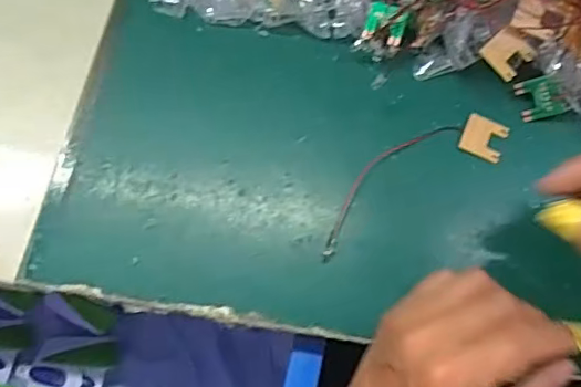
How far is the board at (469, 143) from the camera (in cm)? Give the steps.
Opposite edges: (326, 239), (510, 132)
True size ≈ 13.1 cm
Size in pixels = √((510 − 326)² + (239 − 132)²) = 213 px
Focal length ≈ 620 px
Distance from the camera = focal length × true size / size in pixels = 620 × 13.1 / 213 = 38.1 cm
